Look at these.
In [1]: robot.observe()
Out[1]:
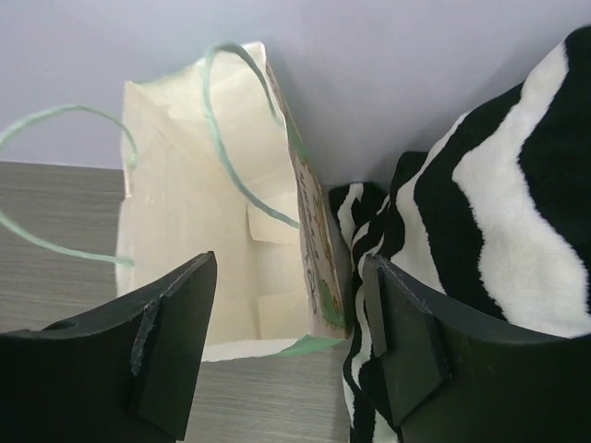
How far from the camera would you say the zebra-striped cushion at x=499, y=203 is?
roughly 22 cm
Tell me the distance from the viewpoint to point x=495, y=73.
roughly 28 cm
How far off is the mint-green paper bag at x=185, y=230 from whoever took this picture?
roughly 31 cm
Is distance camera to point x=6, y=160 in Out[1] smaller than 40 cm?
no
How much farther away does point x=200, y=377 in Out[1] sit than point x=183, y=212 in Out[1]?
roughly 14 cm
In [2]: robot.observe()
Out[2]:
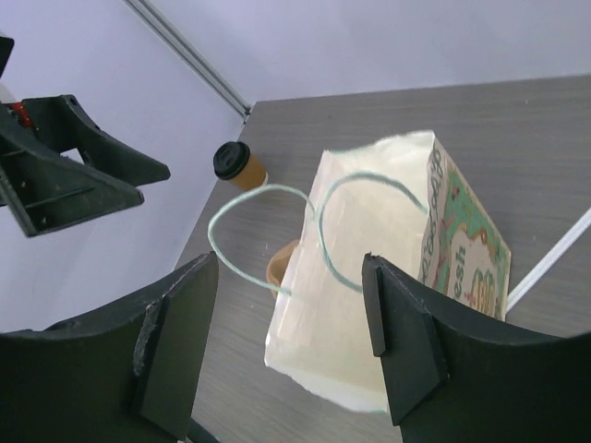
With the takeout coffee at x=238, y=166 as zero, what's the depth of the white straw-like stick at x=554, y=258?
roughly -27 cm
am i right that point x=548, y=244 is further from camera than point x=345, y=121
no
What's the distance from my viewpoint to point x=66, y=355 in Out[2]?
roughly 5 cm
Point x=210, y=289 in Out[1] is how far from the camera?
roughly 14 cm
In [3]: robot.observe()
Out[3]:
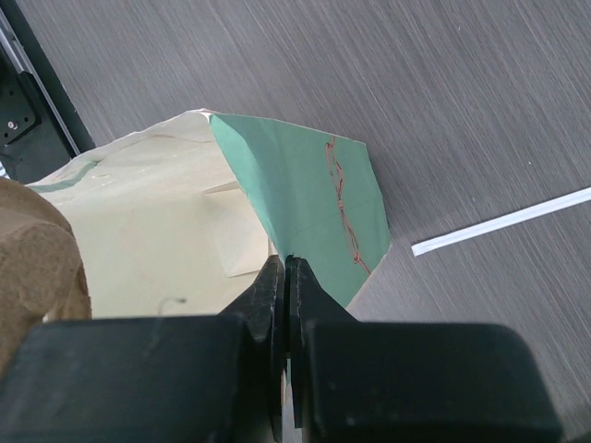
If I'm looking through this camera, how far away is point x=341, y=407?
roughly 3 cm
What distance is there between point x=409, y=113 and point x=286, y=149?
roughly 26 cm
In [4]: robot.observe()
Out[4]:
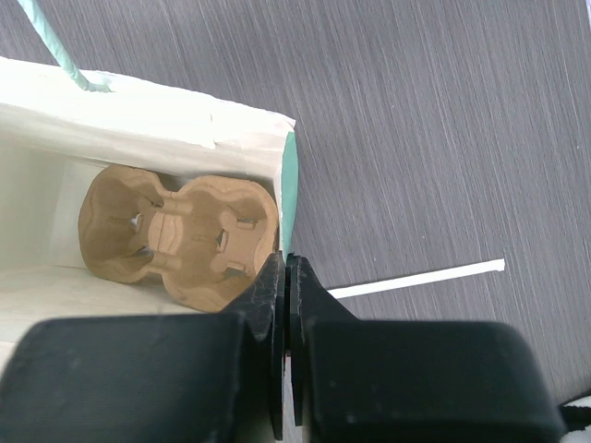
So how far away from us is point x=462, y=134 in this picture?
roughly 42 cm
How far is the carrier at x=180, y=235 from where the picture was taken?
roughly 30 cm
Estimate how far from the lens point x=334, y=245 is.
roughly 41 cm
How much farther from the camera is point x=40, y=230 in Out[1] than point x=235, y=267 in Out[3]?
16 cm
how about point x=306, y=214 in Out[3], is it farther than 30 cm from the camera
no
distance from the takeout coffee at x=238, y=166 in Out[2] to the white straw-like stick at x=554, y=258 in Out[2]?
roughly 53 cm
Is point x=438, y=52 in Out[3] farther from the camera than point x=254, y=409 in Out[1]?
no
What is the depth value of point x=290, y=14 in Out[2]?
roughly 64 cm
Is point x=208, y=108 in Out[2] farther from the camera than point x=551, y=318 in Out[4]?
yes
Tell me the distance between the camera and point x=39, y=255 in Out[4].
roughly 34 cm
